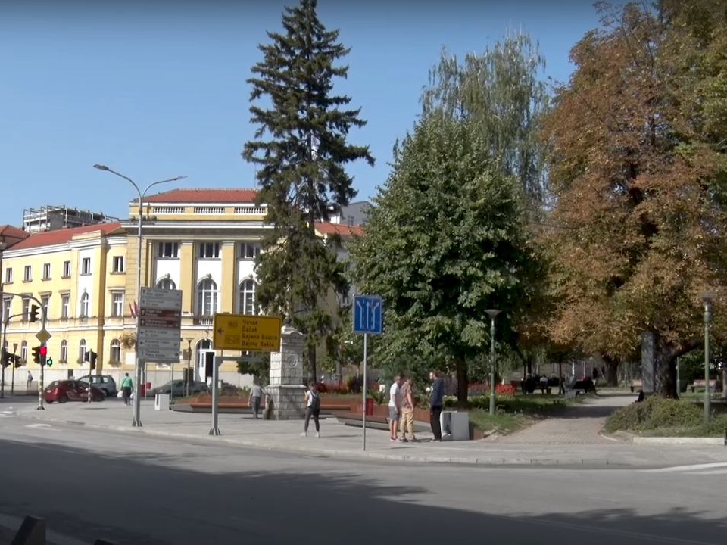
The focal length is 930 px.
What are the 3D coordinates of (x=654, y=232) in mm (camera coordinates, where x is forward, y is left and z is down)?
(31248, -9702, -1326)

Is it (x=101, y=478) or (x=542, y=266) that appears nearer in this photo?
(x=101, y=478)

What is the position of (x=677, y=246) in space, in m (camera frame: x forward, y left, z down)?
(29.14, -9.75, -0.81)

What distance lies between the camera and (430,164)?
109ft

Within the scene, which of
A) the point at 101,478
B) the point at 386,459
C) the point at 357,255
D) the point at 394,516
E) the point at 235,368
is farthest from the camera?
the point at 235,368

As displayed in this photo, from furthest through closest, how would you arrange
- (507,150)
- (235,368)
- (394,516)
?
(235,368) > (507,150) > (394,516)

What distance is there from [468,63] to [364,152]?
8.04 meters

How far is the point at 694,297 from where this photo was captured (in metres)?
29.2

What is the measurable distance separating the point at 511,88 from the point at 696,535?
34768 millimetres

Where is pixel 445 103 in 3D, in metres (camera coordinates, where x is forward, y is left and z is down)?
(44.98, -3.96, -8.18)

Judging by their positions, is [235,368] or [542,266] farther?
[235,368]

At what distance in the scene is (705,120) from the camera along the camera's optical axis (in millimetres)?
30207

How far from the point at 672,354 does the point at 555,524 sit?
926 inches

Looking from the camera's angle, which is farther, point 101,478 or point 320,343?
point 320,343

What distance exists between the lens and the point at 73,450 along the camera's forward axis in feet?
74.3

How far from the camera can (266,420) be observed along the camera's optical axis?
3475 cm

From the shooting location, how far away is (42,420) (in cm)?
3671

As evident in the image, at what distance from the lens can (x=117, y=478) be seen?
16396 mm

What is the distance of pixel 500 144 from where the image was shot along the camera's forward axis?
43.2 metres

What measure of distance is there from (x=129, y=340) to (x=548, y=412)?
149 ft

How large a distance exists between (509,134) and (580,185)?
1295 centimetres

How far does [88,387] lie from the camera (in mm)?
53683

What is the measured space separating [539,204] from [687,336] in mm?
9751
